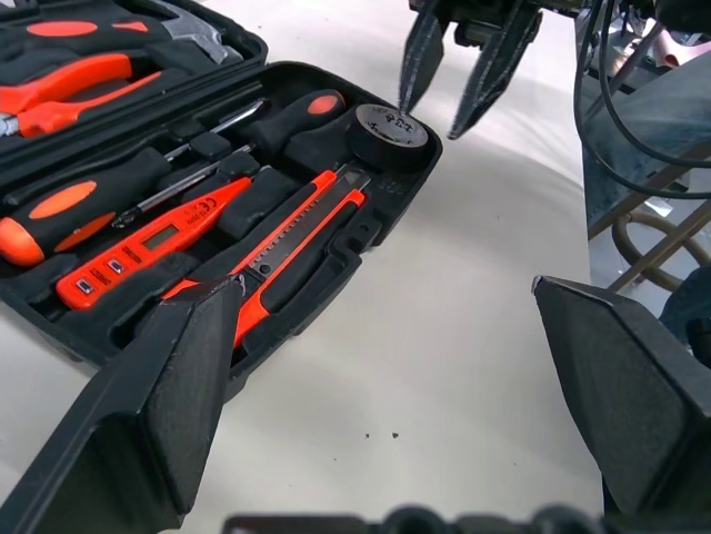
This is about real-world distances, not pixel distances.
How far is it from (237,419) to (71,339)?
0.205 feet

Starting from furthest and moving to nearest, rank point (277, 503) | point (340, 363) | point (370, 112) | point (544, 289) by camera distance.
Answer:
1. point (370, 112)
2. point (340, 363)
3. point (277, 503)
4. point (544, 289)

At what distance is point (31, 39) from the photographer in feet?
0.83

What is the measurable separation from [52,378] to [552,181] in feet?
1.04

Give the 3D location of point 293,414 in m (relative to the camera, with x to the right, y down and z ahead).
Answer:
(-0.023, 0.055, 0.164)

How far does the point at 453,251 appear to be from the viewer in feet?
0.80

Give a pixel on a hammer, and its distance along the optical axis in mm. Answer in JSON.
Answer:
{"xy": [194, 26], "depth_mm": 315}

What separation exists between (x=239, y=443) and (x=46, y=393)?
0.07 m

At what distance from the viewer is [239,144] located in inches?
10.18

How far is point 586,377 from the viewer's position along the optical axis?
0.268 feet

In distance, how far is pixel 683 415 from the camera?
0.06 metres

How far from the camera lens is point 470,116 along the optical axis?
0.24 metres

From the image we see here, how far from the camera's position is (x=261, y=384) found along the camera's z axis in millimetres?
169

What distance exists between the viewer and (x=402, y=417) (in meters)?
0.17

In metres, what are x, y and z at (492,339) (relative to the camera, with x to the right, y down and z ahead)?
(0.065, 0.034, 0.209)

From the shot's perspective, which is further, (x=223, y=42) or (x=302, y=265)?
(x=223, y=42)

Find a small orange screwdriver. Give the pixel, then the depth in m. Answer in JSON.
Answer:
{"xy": [149, 239], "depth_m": 0.189}

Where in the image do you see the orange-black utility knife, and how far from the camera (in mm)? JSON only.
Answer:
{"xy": [296, 239], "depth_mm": 208}

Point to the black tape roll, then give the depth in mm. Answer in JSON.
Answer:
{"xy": [390, 131], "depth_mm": 257}

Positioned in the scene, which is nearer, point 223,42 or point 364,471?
point 364,471

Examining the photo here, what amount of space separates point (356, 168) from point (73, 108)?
0.15 meters
